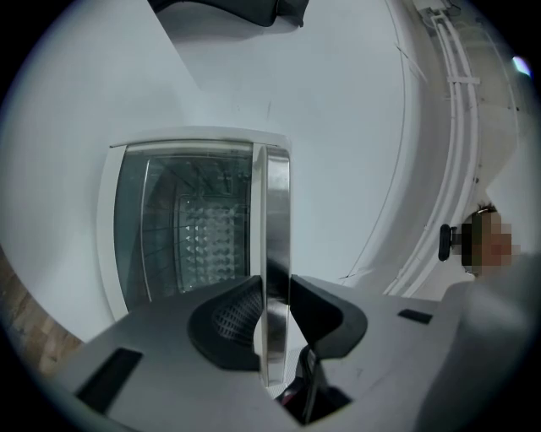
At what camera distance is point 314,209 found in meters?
0.75

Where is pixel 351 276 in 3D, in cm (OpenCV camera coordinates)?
(94.2, 74.1, 130.7)

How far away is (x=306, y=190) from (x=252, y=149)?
1.898 feet

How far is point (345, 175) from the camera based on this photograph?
0.70 meters

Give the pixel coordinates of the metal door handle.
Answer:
[275,202]

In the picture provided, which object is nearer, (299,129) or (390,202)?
(299,129)

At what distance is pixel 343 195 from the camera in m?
0.76

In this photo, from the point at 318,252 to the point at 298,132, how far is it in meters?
0.81

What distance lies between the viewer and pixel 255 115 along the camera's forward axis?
46.7 cm

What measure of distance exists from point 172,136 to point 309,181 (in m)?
0.64

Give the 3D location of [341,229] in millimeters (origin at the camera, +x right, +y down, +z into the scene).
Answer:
(520, 114, 889)

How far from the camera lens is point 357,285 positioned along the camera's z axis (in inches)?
60.62

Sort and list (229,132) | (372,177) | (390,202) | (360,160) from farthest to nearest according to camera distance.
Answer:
(390,202) > (372,177) > (360,160) > (229,132)

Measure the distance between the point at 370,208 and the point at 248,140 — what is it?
111.5 centimetres

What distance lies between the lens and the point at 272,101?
0.45 meters

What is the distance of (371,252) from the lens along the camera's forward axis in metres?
1.22

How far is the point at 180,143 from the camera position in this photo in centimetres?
12.7

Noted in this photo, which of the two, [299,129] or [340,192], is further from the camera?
[340,192]
